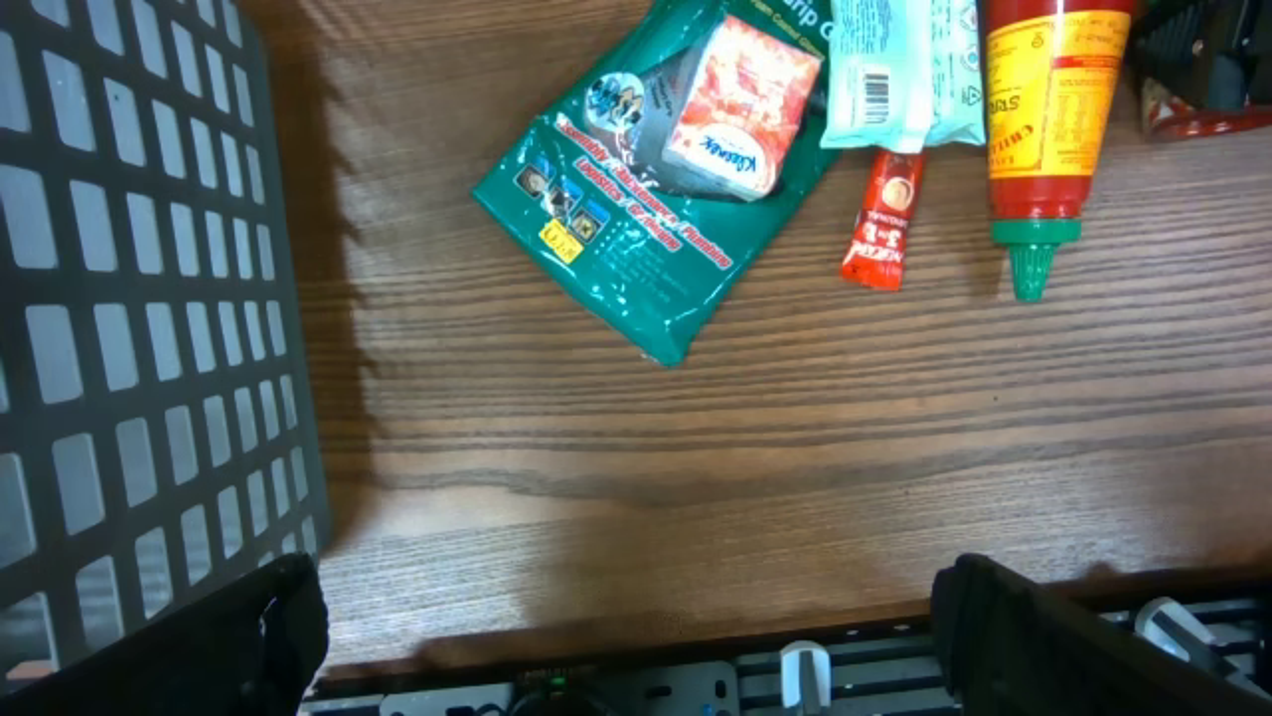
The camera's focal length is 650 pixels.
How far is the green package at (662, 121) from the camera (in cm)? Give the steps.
Real size: about 12.6 cm
Opposite edges: (592, 68), (788, 217)
Apparent size = sqrt((788 - 592)^2 + (217 - 68)^2) = 246 px
Depth = focal length * real size / apparent size = 650 * 12.6 / 246 = 33.3 cm
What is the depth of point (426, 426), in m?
0.36
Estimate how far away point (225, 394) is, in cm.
25.2
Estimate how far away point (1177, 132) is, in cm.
34.2
